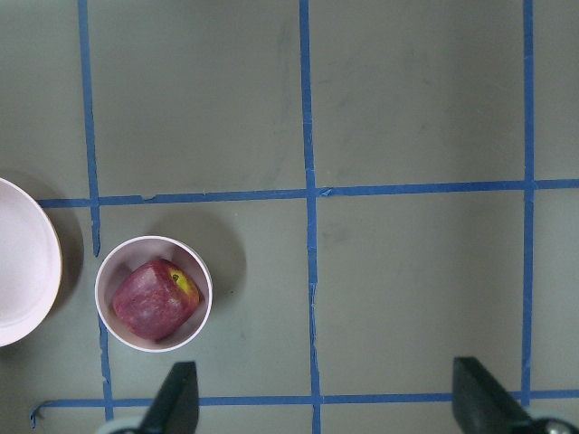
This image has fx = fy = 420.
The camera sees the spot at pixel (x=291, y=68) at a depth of 45 centimetres.
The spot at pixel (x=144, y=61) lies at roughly 46 centimetres from the camera.
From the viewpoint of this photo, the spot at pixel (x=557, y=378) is 47 centimetres away.
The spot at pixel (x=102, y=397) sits 49 centimetres from the camera.
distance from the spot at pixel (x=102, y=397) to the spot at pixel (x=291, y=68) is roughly 43 centimetres
